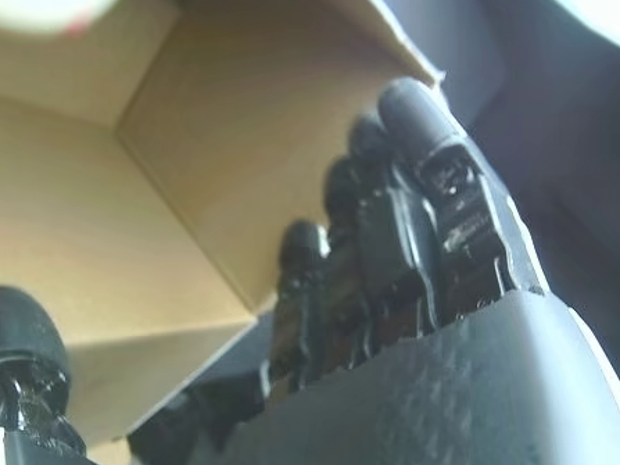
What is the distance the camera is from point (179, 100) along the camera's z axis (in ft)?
0.91

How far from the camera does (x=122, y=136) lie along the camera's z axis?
297 millimetres

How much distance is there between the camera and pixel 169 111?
27.9 cm

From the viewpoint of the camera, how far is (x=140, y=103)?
0.955 feet
